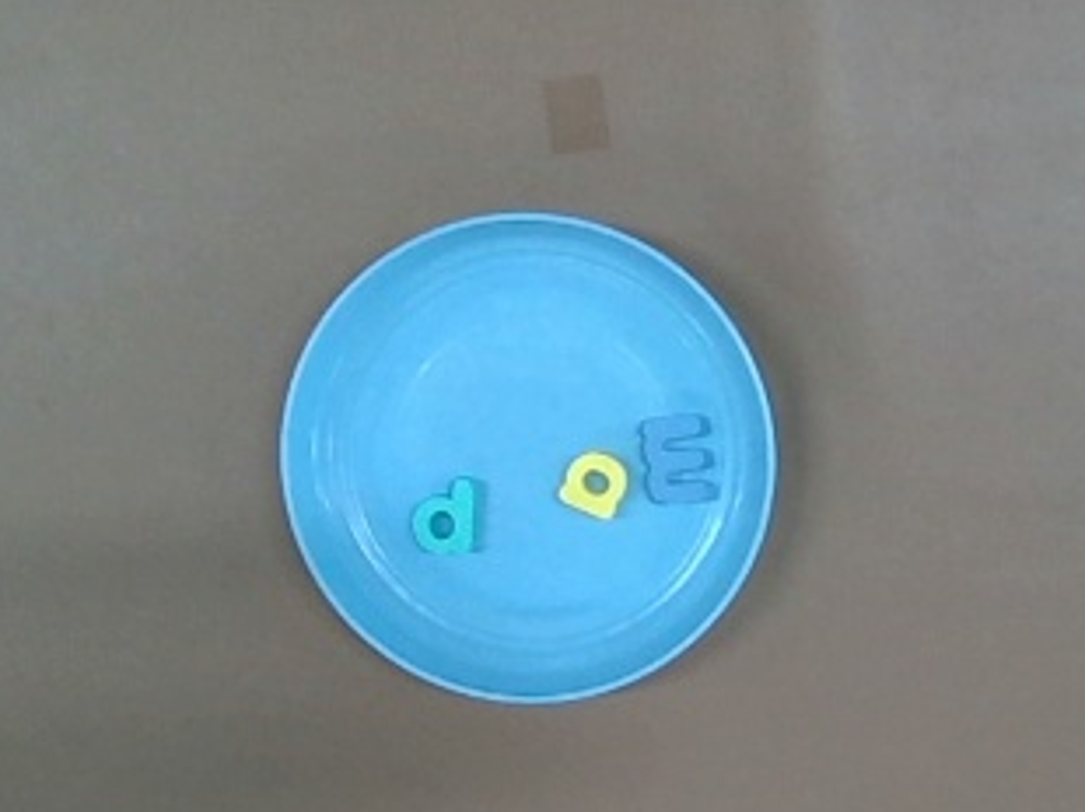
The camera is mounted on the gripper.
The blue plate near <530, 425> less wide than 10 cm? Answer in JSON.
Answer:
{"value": false}
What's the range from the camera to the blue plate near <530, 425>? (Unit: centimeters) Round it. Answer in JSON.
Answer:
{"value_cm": 56}
